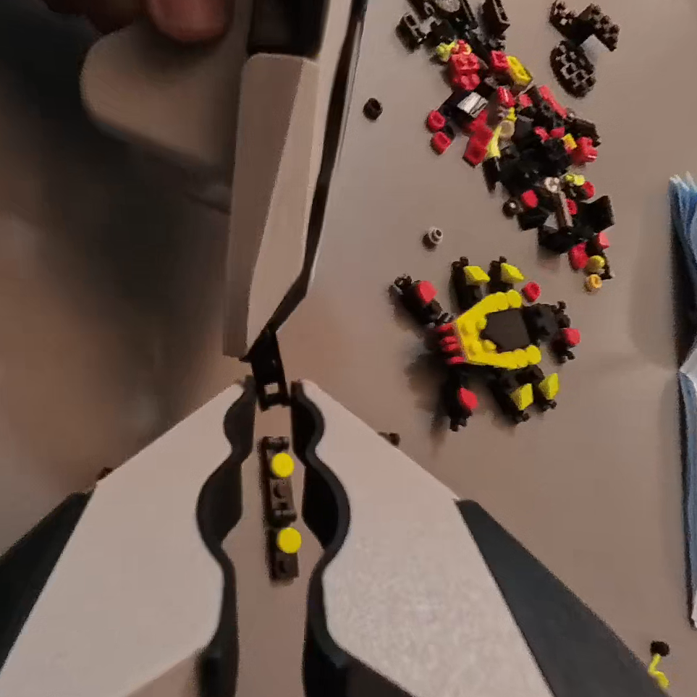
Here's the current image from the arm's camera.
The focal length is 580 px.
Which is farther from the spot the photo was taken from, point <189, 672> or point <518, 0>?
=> point <518, 0>
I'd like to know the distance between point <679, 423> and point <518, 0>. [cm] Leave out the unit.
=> 24.6
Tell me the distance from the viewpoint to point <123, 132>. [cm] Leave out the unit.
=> 13.9
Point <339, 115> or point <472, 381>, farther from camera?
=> point <472, 381>
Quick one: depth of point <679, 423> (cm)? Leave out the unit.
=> 33.1
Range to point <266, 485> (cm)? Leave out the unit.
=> 18.5
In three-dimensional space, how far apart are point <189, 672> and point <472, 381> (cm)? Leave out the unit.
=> 20.5
